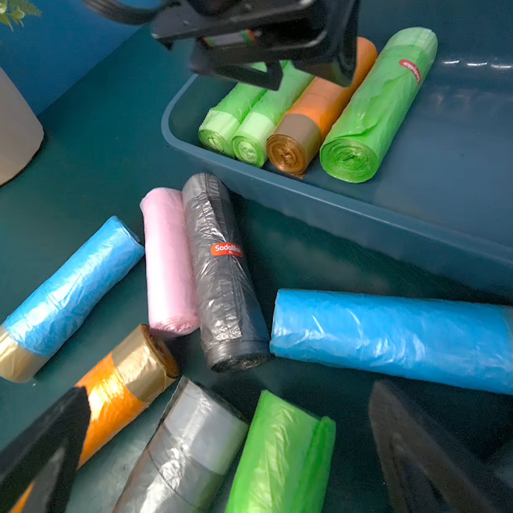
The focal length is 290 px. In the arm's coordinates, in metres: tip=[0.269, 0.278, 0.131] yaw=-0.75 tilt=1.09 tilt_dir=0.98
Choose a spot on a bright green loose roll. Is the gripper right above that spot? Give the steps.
Bright green loose roll: pixel (277, 457)
Going straight down, the gripper lands at: (267, 432)
Error right in the picture ≈ 0.005 m
Error up in the picture ≈ -0.011 m
Picture right, in the arm's axes = (cos(yaw), sin(yaw)) = (cos(-0.75), sin(-0.75)) = (0.732, -0.682)
Picture up, in the arm's axes = (-sin(yaw), cos(yaw)) = (0.682, 0.732)
Move = error right × picture right + error up × picture up = 0.005 × (0.732, -0.682) + (-0.011) × (0.682, 0.732) = (-0.004, -0.011) m
New position = tip + move = (0.269, 0.278) + (-0.004, -0.011) = (0.265, 0.267) m
Length of the move = √((-0.004)² + (-0.011)²) = 0.012 m
Lined up (within 0.02 m)? 0.012 < 0.02, so yes
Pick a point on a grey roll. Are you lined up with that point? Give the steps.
Grey roll: pixel (188, 448)
Going straight down, the gripper lands at: (267, 432)
Error right in the picture ≈ -0.045 m
Error up in the picture ≈ -0.008 m
Picture right, in the arm's axes = (cos(yaw), sin(yaw)) = (cos(-0.75), sin(-0.75)) = (0.732, -0.682)
Picture up, in the arm's axes = (-sin(yaw), cos(yaw)) = (0.682, 0.732)
Move = error right × picture right + error up × picture up = -0.045 × (0.732, -0.682) + (-0.008) × (0.682, 0.732) = (-0.038, 0.025) m
New position = tip + move = (0.269, 0.278) + (-0.038, 0.025) = (0.231, 0.303) m
Length of the move = √((-0.038)² + 0.025²) = 0.045 m
Lined up (within 0.02 m)? 0.045 ≥ 0.02, so no
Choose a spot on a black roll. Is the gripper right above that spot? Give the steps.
Black roll: pixel (222, 275)
Going straight down, the gripper lands at: (267, 432)
Error right in the picture ≈ -0.024 m
Error up in the picture ≈ 0.091 m
Picture right, in the arm's axes = (cos(yaw), sin(yaw)) = (cos(-0.75), sin(-0.75)) = (0.732, -0.682)
Picture up, in the arm's axes = (-sin(yaw), cos(yaw)) = (0.682, 0.732)
Move = error right × picture right + error up × picture up = -0.024 × (0.732, -0.682) + 0.091 × (0.682, 0.732) = (0.044, 0.083) m
New position = tip + move = (0.269, 0.278) + (0.044, 0.083) = (0.313, 0.361) m
Length of the move = √(0.044² + 0.083²) = 0.094 m
Lined up (within 0.02 m)? 0.094 ≥ 0.02, so no
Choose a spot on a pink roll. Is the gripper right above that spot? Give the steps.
Pink roll: pixel (168, 262)
Going straight down, the gripper lands at: (267, 432)
Error right in the picture ≈ -0.073 m
Error up in the picture ≈ 0.115 m
Picture right, in the arm's axes = (cos(yaw), sin(yaw)) = (cos(-0.75), sin(-0.75)) = (0.732, -0.682)
Picture up, in the arm's axes = (-sin(yaw), cos(yaw)) = (0.682, 0.732)
Move = error right × picture right + error up × picture up = -0.073 × (0.732, -0.682) + 0.115 × (0.682, 0.732) = (0.025, 0.134) m
New position = tip + move = (0.269, 0.278) + (0.025, 0.134) = (0.294, 0.412) m
Length of the move = √(0.025² + 0.134²) = 0.136 m
Lined up (within 0.02 m)? 0.136 ≥ 0.02, so no
